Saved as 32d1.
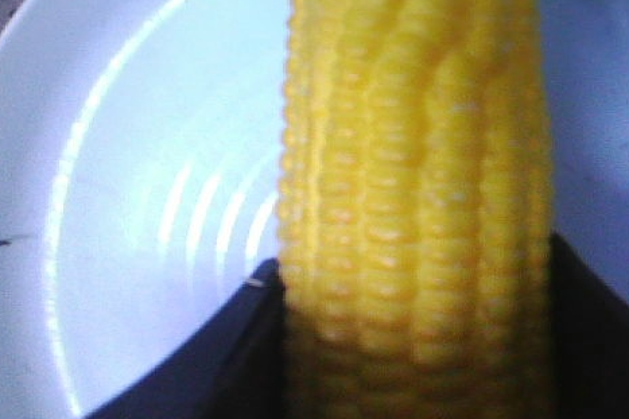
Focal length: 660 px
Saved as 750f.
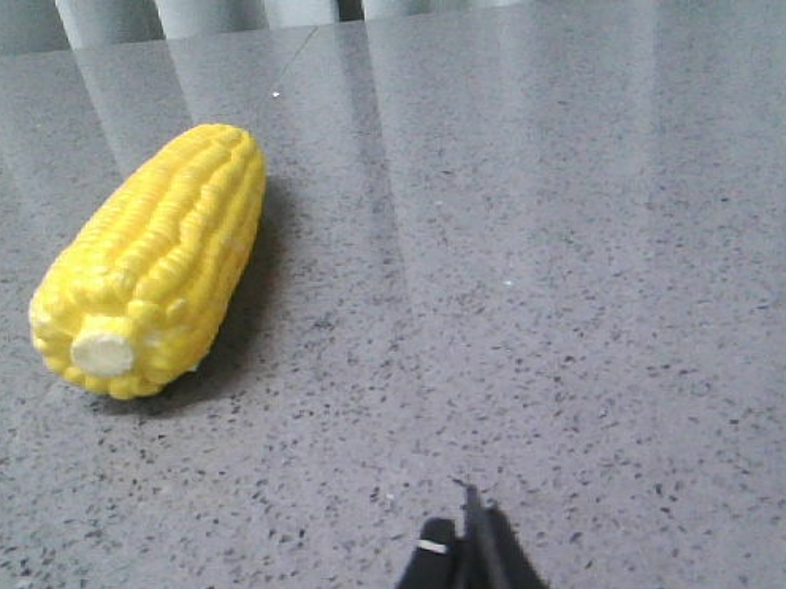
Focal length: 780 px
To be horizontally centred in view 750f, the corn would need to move right.
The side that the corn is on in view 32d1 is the right.
